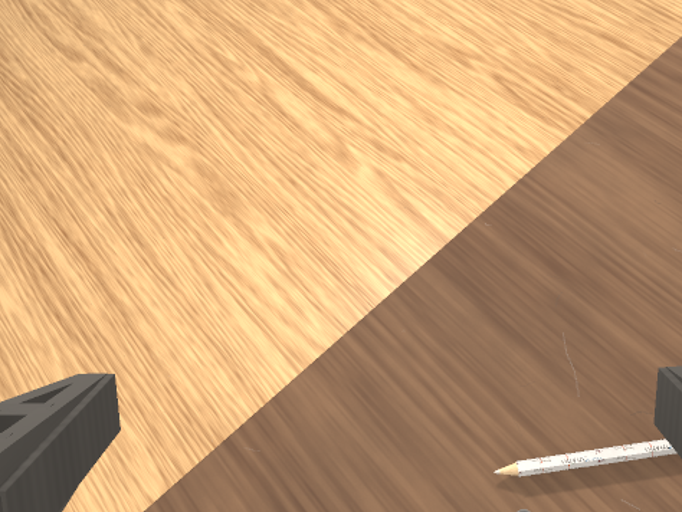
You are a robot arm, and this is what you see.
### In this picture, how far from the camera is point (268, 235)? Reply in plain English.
About 1.49 meters from the camera.

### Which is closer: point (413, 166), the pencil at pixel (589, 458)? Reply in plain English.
Going with the pencil at pixel (589, 458).

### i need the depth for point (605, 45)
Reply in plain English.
Estimated at 1.56 meters.

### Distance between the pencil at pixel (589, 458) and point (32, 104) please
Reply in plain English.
About 1.85 meters, straight-line.

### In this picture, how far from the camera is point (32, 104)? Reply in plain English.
It's roughly 1.85 meters from the lens.

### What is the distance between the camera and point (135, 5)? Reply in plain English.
About 1.98 meters from the camera.

